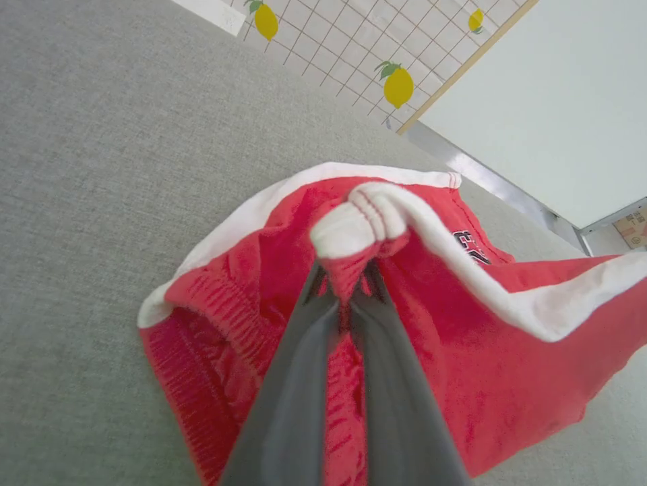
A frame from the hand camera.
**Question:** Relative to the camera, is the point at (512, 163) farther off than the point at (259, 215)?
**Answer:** yes

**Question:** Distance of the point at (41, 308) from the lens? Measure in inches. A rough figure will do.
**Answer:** 4 inches, roughly.

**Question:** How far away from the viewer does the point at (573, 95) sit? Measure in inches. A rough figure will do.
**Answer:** It's 38 inches away.

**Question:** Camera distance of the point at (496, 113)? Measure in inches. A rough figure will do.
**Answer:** Looks like 40 inches.

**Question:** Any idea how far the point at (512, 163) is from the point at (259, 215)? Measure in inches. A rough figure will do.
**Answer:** Approximately 51 inches.

